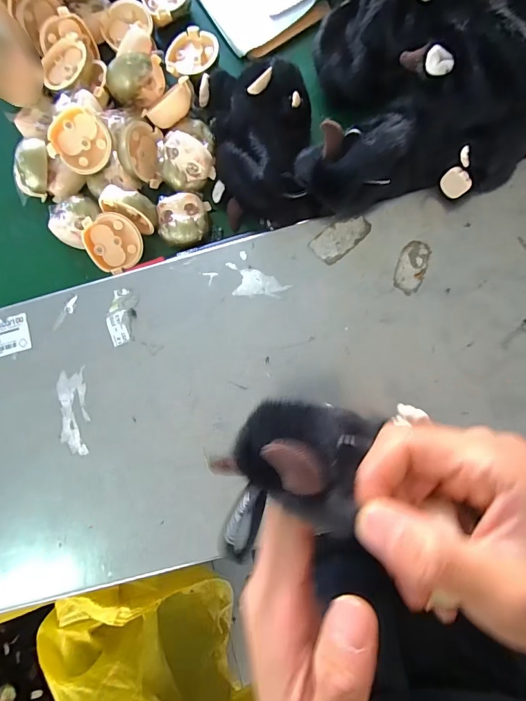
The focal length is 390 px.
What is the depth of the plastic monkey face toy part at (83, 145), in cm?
33.4
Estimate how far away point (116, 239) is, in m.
0.340
